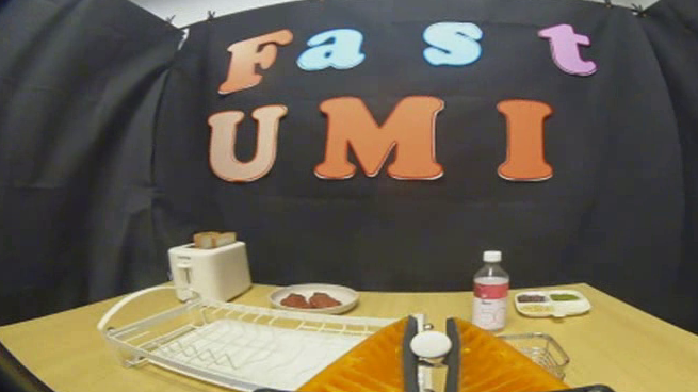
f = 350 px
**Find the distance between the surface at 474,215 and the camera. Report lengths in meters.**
0.864 metres

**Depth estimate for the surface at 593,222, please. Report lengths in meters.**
0.785 metres

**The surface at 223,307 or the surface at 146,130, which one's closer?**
the surface at 223,307

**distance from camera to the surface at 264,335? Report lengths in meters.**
0.557 metres

